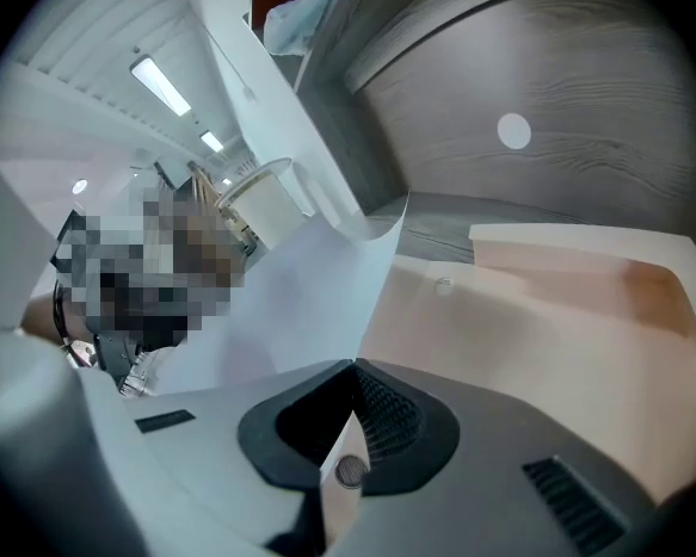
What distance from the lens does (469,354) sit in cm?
12.8

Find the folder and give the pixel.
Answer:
[547, 327]

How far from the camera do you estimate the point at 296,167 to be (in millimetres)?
1272

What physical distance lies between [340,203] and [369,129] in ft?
2.14

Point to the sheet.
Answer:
(296, 291)

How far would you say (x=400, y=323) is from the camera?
0.18 m

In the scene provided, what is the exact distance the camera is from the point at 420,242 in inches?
10.32

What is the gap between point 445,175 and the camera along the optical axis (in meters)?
0.30

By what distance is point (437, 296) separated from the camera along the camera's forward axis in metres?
0.18

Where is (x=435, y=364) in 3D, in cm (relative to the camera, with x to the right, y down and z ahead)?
(7.5, 7.5, 13.9)

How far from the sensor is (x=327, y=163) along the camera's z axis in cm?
75.0

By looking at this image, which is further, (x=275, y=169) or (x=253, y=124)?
(x=253, y=124)

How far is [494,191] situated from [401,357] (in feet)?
0.99

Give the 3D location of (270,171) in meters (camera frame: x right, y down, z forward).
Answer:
(-0.429, -0.585, 0.854)

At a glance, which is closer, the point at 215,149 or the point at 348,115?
the point at 348,115

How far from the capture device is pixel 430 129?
0.25 metres

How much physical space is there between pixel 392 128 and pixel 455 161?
162 millimetres

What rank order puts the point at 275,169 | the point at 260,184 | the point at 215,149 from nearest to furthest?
the point at 260,184 < the point at 275,169 < the point at 215,149

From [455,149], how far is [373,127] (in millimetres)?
210
